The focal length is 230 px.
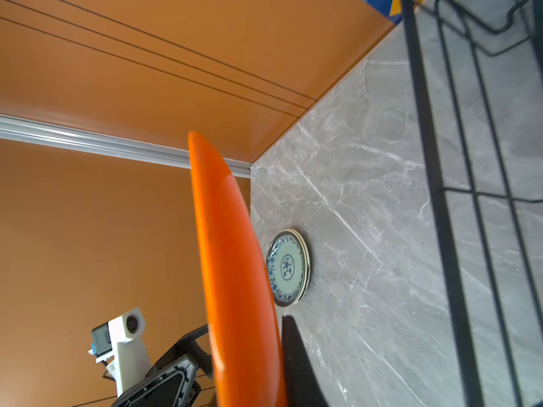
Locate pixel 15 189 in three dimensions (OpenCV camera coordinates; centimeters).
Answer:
(-64.8, -3.4, 58.0)

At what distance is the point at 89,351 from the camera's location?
58.8 centimetres

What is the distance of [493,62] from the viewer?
0.768 feet

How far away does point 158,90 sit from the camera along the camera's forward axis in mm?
501

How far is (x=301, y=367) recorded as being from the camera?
6.8 cm

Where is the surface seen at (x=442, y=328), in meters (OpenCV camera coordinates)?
(0.192, 0.131, 0.258)

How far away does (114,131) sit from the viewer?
64.9 cm

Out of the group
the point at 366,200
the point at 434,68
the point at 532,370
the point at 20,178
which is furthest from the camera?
the point at 20,178

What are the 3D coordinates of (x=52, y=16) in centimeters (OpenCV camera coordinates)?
(-34.0, -27.2, 34.8)

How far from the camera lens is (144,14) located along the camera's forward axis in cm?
34.7

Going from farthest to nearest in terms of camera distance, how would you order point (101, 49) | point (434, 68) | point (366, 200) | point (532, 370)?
point (101, 49), point (366, 200), point (434, 68), point (532, 370)

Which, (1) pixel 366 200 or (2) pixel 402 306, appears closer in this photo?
(2) pixel 402 306

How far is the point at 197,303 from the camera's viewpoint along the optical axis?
0.725 m

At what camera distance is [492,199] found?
0.227 metres

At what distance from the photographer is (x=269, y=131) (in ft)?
2.166

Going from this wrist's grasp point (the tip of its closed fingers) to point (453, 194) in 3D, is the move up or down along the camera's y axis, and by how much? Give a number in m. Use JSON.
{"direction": "up", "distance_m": 0.058}

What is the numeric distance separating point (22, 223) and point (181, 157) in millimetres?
419

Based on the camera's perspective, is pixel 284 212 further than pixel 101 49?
Yes

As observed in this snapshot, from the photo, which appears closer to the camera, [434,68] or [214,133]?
[434,68]

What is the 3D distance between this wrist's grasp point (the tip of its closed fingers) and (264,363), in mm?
35

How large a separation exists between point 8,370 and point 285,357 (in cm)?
80.0

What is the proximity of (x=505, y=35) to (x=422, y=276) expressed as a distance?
0.842 ft

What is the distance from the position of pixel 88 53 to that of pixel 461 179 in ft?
2.010

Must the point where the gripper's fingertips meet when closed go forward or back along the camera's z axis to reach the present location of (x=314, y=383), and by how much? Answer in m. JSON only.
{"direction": "back", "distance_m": 0.033}

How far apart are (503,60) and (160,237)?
31.18 inches

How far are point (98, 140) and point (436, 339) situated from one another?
86.3cm

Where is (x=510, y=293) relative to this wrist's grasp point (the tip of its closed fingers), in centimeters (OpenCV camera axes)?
(22.1, 2.9, 11.6)
